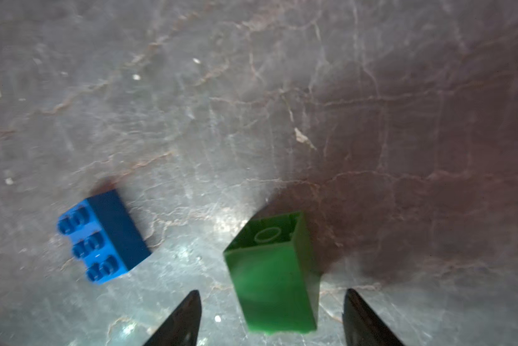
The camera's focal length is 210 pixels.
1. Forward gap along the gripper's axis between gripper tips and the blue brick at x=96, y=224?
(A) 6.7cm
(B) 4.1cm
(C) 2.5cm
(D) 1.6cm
(B) 4.1cm
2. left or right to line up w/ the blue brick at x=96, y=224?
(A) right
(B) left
(B) left
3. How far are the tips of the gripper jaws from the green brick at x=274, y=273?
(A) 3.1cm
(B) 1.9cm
(B) 1.9cm
